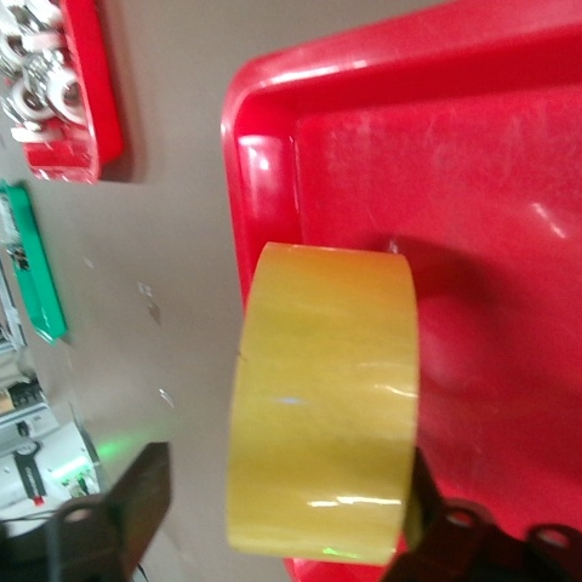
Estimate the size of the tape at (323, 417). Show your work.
Actual size: about 9.2 cm
Opposite edges: (312, 558), (339, 251)
Size in the image = sqrt((339 - 312)^2 + (558 - 251)^2) = 308 px
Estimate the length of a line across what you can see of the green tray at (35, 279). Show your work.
Actual size: about 31.5 cm
Opposite edges: (7, 183), (53, 342)
Size in the image = sqrt((53 - 7)^2 + (342 - 183)^2) = 166 px
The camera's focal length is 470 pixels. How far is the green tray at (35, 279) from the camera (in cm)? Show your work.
Distance from the camera = focal length * actual size / size in the image = 470 * 31.5 / 166 = 89.2 cm
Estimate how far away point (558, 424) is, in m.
0.168
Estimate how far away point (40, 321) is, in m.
1.048
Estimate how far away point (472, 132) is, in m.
0.163
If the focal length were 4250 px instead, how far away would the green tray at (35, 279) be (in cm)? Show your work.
Distance from the camera = focal length * actual size / size in the image = 4250 * 31.5 / 166 = 806.5 cm
